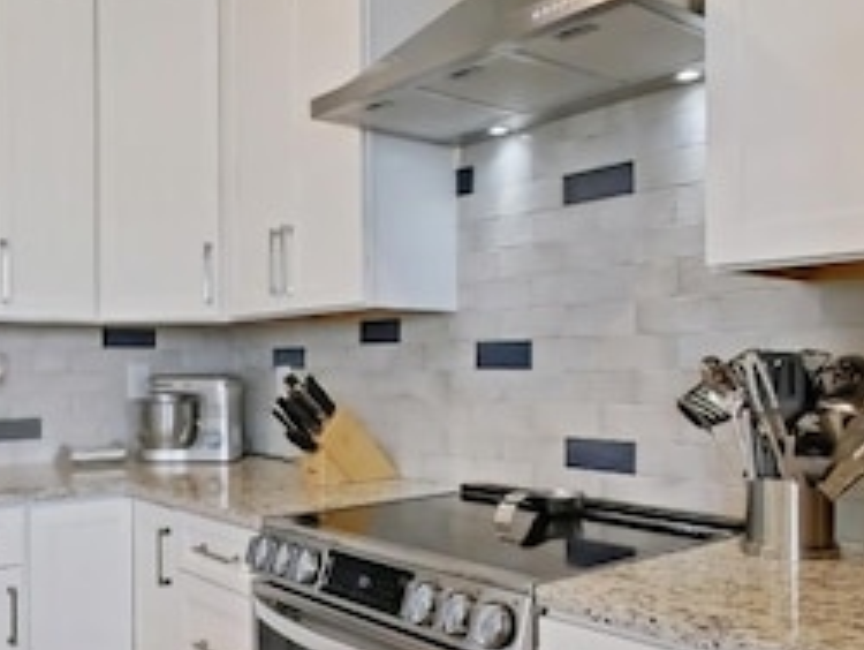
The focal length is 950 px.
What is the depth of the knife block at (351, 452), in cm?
262.9
